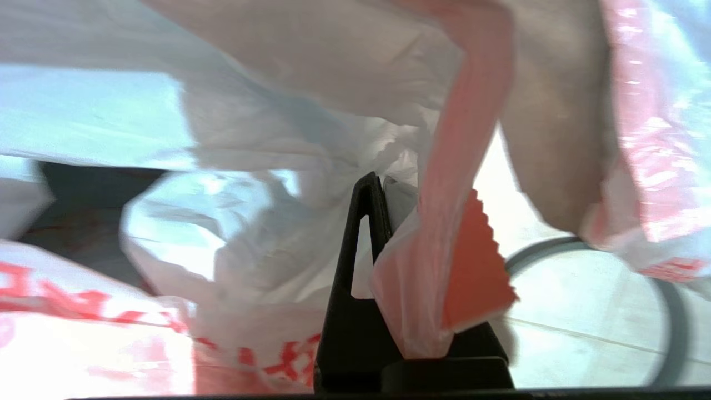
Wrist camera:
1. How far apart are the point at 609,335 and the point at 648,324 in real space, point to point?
Roughly 4.6 cm
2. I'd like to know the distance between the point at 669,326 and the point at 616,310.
Roughly 6.5 cm
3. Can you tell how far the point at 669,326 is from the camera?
Roughly 39.7 cm
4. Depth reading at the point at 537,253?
Roughly 35.1 cm
